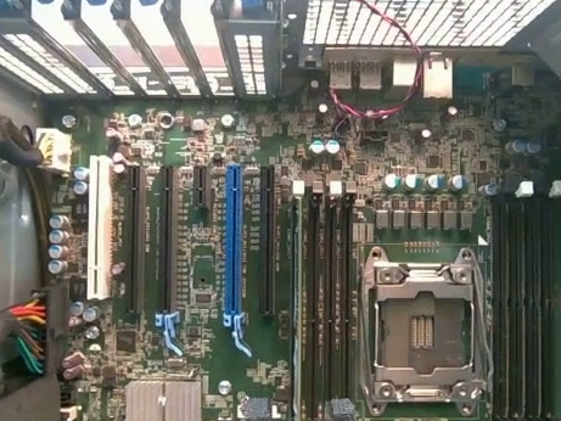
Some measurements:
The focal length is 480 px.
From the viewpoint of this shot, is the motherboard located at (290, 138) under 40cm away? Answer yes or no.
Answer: yes
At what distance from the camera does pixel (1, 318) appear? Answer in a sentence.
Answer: From the viewpoint of this photo, pixel (1, 318) is 23.8cm away.
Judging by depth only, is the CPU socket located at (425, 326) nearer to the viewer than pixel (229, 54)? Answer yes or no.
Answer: no
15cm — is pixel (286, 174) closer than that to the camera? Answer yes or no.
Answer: no
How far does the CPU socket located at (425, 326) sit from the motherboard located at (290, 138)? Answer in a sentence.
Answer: The Euclidean distance from the motherboard located at (290, 138) to the CPU socket located at (425, 326) measures 14.4cm.
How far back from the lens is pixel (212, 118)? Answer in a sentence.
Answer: From where the picture was taken, pixel (212, 118) is about 30.4cm away.
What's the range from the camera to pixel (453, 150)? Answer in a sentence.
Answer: The distance from the camera to pixel (453, 150) comes out to 30.3cm.
